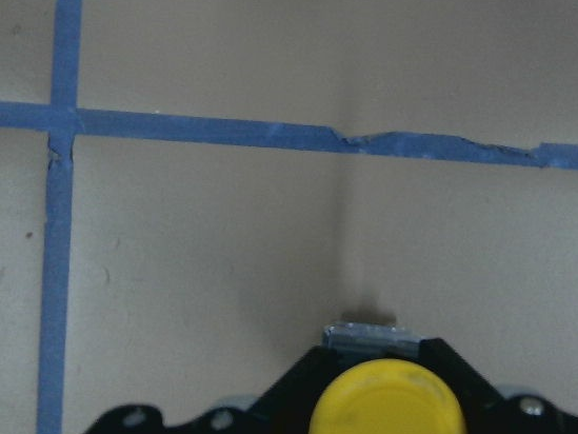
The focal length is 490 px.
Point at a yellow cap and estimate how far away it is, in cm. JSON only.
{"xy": [389, 406], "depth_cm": 12.0}
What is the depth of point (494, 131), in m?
0.195
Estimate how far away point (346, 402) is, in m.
0.121
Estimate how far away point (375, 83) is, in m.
0.192
